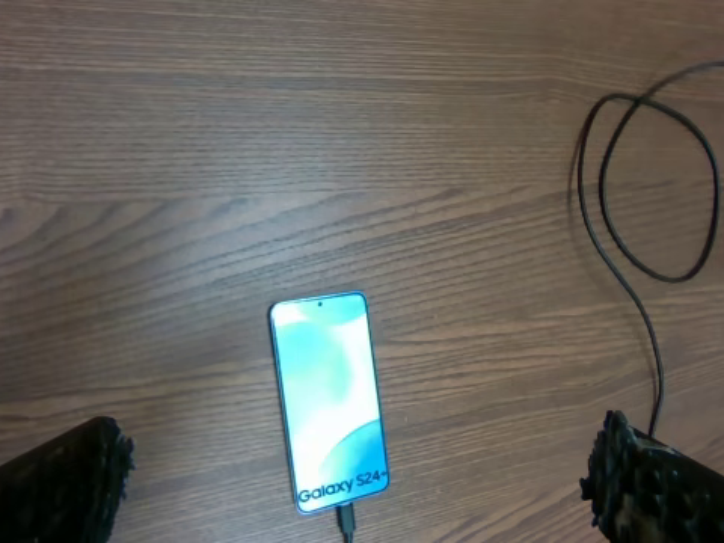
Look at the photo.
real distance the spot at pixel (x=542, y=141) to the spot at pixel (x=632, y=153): 12 centimetres
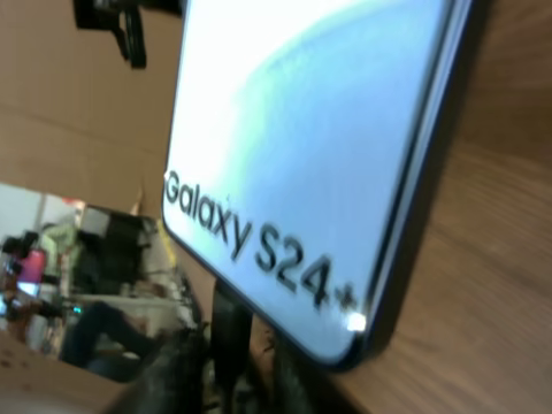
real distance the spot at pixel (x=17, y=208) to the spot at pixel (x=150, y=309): 157 centimetres
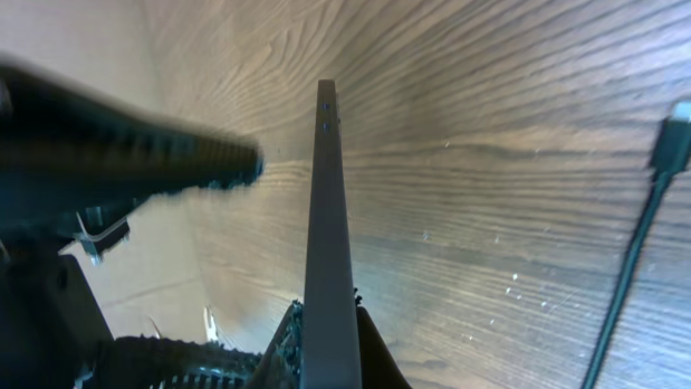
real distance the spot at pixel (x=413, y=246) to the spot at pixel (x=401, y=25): 15 centimetres
